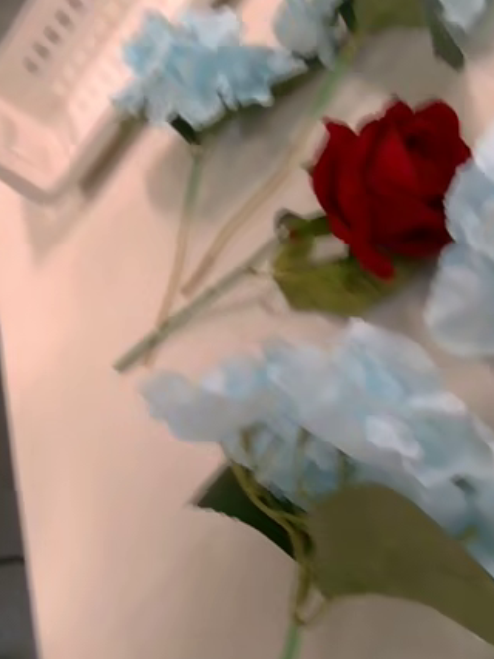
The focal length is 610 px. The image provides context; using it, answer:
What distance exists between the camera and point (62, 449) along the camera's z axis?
0.51 meters

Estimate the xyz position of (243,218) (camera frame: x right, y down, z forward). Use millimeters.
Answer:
(-3, -83, 455)

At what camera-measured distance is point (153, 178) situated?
1.940ft

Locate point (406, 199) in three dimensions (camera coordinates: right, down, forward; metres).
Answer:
(0.073, -0.059, 0.280)

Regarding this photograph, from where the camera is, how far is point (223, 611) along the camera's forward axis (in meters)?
0.32

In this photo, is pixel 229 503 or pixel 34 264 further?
pixel 34 264

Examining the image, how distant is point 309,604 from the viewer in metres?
0.28

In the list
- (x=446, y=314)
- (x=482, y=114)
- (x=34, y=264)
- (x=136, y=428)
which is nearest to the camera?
(x=446, y=314)

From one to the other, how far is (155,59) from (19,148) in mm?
341

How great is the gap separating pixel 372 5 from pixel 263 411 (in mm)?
293

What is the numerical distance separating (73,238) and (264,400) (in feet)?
1.67

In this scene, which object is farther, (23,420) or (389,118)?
(23,420)

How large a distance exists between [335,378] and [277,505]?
0.07 m

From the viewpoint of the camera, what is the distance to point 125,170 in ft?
2.11

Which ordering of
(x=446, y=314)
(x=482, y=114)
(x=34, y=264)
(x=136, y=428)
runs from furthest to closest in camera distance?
(x=34, y=264), (x=136, y=428), (x=482, y=114), (x=446, y=314)

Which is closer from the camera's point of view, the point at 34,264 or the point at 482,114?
the point at 482,114

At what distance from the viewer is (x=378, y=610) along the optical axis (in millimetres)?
263

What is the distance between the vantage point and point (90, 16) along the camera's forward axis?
0.80 meters

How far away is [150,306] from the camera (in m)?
0.50

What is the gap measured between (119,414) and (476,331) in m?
0.30

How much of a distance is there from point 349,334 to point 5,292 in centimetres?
61.5

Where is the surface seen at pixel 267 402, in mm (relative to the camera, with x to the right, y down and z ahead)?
(8, 26, 221)

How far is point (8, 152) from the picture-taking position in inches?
27.24
